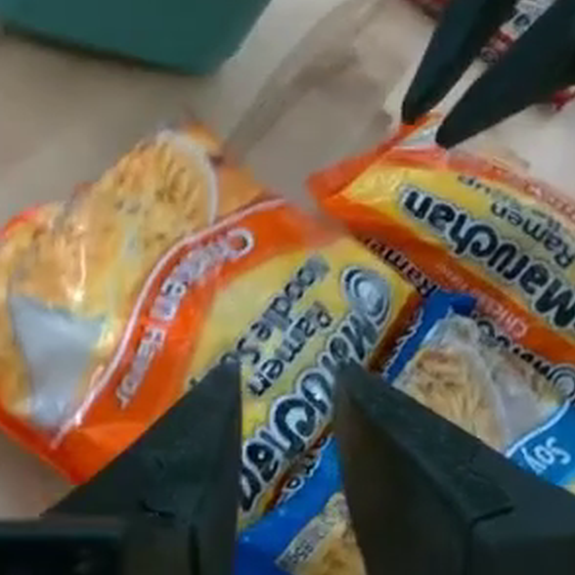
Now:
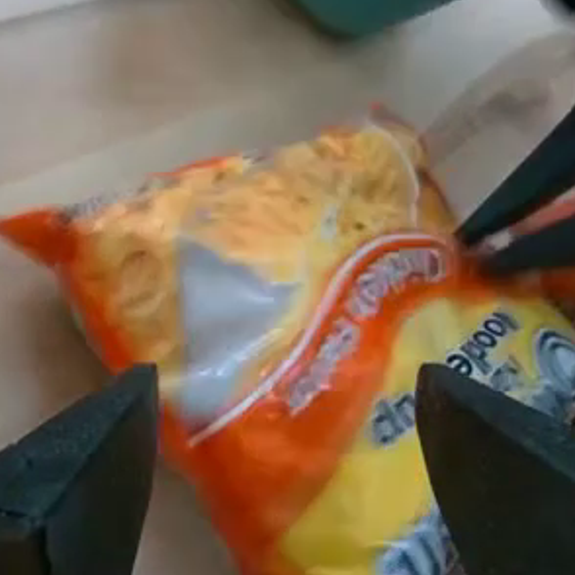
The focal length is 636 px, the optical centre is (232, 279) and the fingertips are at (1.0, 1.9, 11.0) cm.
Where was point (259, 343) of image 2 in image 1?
[86, 359]
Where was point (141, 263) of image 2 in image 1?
out of view
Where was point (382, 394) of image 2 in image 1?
[192, 371]
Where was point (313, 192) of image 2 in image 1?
[117, 217]
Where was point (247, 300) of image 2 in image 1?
[70, 329]
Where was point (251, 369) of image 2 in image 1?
[84, 379]
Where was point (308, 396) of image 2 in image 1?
[133, 387]
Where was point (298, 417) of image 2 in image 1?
[127, 406]
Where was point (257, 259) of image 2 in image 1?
[71, 299]
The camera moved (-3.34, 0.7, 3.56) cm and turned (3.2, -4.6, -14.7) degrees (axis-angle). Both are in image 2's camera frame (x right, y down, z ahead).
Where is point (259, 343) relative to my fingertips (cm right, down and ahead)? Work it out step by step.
Same point in image 1: (86, 359)
Lens distortion: small
Corrected for the turn = (86, 359) rotated by (-3.2, 4.6, 14.7) degrees = (118, 360)
Shift in x = 118 - 259 = -141 px
Pixels from centre = 118 - 232 = -114 px
Depth = (focal length · move right - pixels from centre · move ahead) / shift = (636 · (-3.34) - (-114) · 3.56) / (-141) = (-2124.24 - (-405.84)) / (-141) = -1718.4 / (-141) = 12.2 cm
Right of the camera = (x - centre x) · depth / focal length = (259 - 232) · 12.2 / 636 = 0.5 cm
Down from the camera = (y - centre y) · depth / focal length = (343 - 279) · 12.2 / 636 = 1.2 cm
Offset = (right, down, depth) - fingertips = (0.5, 1.2, 12.2) - (1.0, 1.9, 11.0) = (-0.5, -0.7, 1.2) cm
If I closed now, would that point be between the fingertips? maybe
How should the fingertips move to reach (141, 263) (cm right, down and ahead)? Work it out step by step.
Same point in image 1: out of view, so can't triangulate
Estimated depth ≈ 12.3 cm
Right of the camera = (x - centre x) · depth / focal length = (141 - 232) · 12.3 / 636 = -1.8 cm
Down from the camera = (y - centre y) · depth / focal length = (263 - 279) · 12.3 / 636 = -0.3 cm
Offset = (right, down, depth) - fingertips = (-1.8, -0.3, 12.3) - (1.0, 1.9, 11.0) = (-2.8, -2.2, 1.3) cm
If I closed now, would that point be between the fingertips? no
